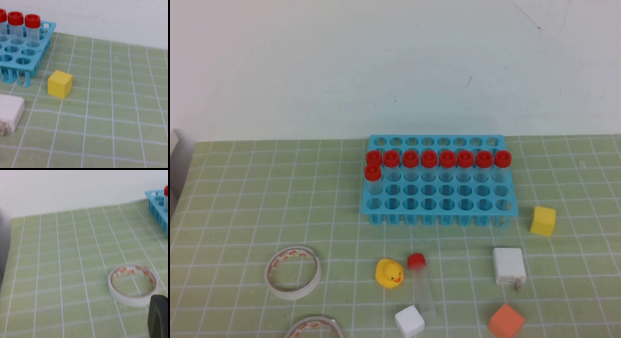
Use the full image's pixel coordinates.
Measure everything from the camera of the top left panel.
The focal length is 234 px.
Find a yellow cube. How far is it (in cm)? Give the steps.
Location: (59, 83)
Edges: (55, 96), (63, 71)
Size in pixels = sqrt((63 - 55)^2 + (96 - 71)^2) = 26 px
Actual size: about 4.9 cm
Depth = focal length * actual size / size in pixels = 234 * 4.9 / 26 = 44.1 cm
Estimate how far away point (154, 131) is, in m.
0.415
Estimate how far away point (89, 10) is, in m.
0.599
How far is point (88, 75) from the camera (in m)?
0.517
